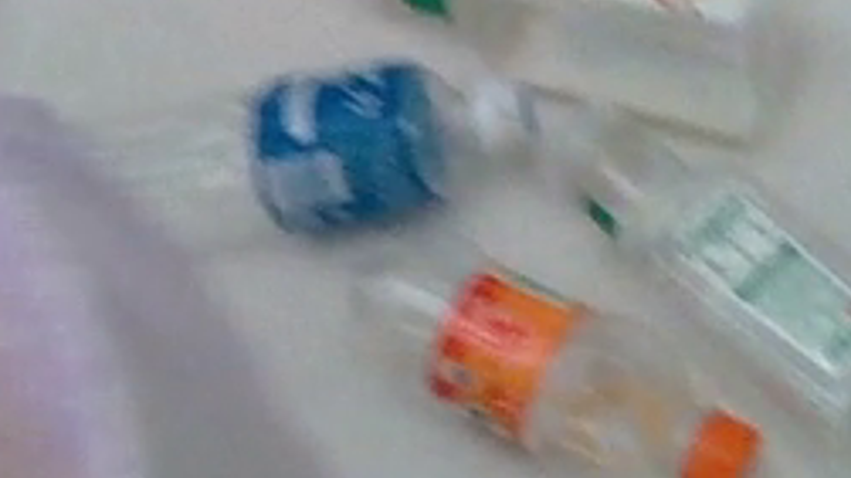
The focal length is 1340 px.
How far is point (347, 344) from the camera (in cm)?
56.0
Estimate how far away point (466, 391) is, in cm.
48.6
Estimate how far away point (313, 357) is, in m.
0.56
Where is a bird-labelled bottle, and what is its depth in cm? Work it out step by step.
Location: (567, 381)
Edges: (522, 444), (587, 306)
Size in the image = sqrt((587 - 522)^2 + (444 - 306)^2) = 153 px
Physical size: about 5.5 cm
Depth = focal length * physical size / size in the image = 1340 * 5.5 / 153 = 48.2 cm
